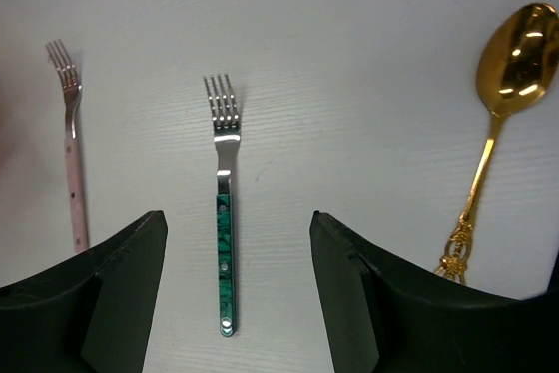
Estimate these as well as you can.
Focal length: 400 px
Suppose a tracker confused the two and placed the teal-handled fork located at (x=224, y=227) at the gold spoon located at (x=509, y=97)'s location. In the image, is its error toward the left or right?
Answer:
right
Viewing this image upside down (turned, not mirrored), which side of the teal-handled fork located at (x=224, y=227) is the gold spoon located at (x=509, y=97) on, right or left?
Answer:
left
